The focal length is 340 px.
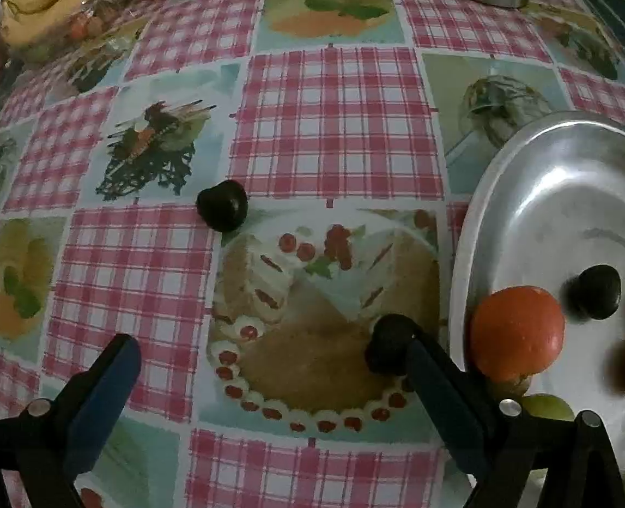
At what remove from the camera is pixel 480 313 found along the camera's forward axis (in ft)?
0.36

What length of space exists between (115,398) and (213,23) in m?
0.30

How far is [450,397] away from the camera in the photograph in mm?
82

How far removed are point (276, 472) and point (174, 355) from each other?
8.0 centimetres

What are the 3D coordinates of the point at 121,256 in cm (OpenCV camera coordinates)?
(-11.6, 0.3, 18.1)

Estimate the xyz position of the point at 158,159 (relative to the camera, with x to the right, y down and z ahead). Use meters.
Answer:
(-0.101, -0.063, 0.199)

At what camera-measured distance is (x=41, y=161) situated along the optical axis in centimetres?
22.4

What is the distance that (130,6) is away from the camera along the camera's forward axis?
0.29m

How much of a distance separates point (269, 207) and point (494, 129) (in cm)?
14.5

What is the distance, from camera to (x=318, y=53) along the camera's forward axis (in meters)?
0.21

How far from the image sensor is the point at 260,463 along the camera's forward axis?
137 mm

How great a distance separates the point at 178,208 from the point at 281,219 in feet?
0.21

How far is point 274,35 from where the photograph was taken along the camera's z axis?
22.1 cm

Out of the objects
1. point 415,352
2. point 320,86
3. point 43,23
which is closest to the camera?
point 415,352

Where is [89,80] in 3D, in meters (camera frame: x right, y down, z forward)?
(-0.218, -0.174, 0.245)

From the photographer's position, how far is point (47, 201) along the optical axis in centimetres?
20.6

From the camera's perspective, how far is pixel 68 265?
0.607 ft

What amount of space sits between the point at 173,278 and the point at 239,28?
8.33 inches

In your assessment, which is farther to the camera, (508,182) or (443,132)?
(443,132)

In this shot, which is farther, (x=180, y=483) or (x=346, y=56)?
(x=346, y=56)

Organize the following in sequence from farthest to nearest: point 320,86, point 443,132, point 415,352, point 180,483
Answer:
1. point 320,86
2. point 443,132
3. point 180,483
4. point 415,352

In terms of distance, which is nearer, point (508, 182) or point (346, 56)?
point (508, 182)
